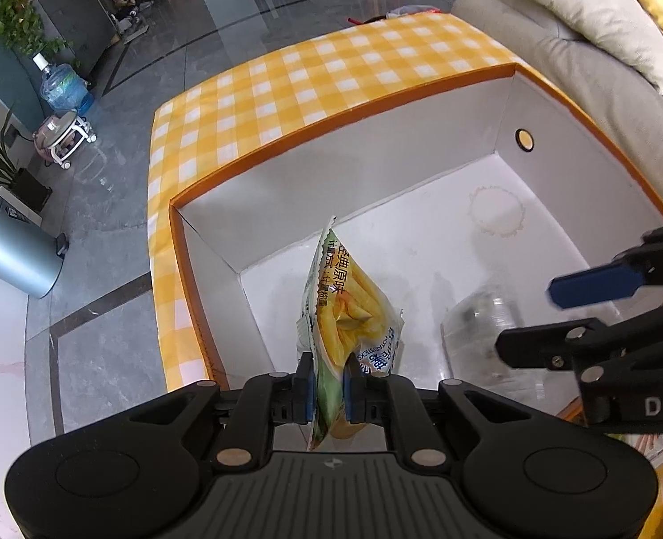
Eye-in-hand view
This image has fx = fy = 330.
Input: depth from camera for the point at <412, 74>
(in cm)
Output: 37.7 centimeters
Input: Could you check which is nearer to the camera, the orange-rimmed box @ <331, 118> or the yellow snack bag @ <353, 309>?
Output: the yellow snack bag
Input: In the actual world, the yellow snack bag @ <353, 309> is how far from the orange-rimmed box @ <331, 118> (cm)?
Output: 12.4 centimeters
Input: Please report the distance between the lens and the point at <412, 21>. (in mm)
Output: 450 millimeters
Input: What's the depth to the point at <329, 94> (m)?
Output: 0.376 meters
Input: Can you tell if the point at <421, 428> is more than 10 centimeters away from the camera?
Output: no
